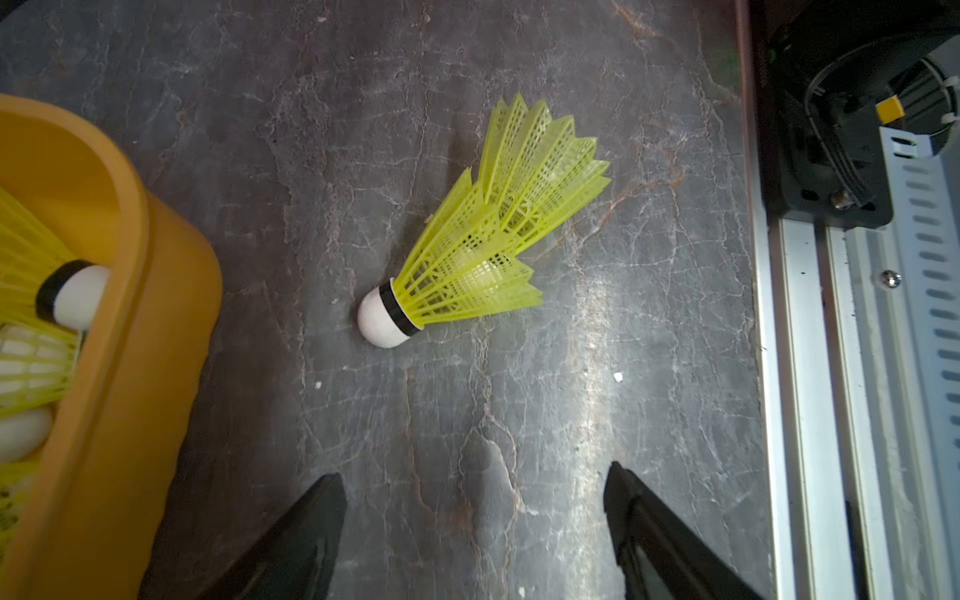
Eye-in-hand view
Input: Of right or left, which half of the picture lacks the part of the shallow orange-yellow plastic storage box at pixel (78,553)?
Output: Right
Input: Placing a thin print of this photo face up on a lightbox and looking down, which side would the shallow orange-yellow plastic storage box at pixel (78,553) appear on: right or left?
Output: Left
